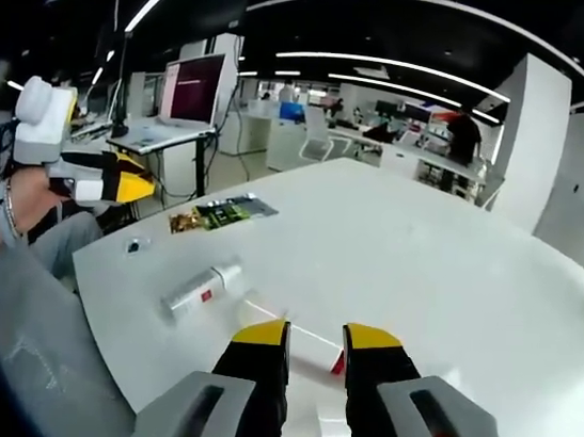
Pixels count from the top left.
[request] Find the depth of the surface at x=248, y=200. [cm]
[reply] 52.2
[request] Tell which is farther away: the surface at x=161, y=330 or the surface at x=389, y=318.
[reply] surface at x=389, y=318
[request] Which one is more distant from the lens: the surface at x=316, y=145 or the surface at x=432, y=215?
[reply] surface at x=316, y=145
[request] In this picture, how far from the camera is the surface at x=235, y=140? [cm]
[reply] 332.6
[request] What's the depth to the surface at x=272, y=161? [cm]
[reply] 302.6
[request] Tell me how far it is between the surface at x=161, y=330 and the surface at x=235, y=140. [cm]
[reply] 348.3
